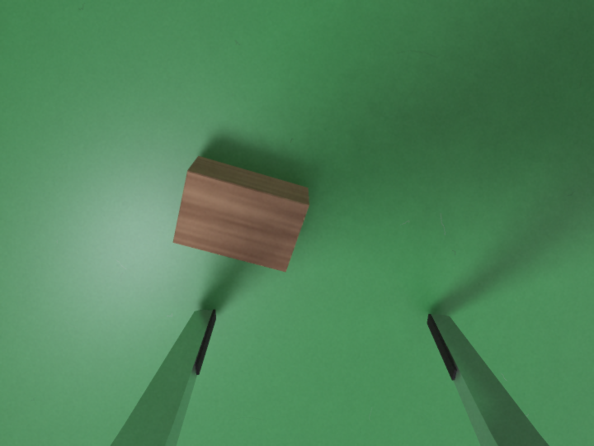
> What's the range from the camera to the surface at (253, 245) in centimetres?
13.3 cm.
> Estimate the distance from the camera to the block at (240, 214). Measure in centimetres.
12.8 cm.
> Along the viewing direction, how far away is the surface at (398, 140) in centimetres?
13.4 cm.
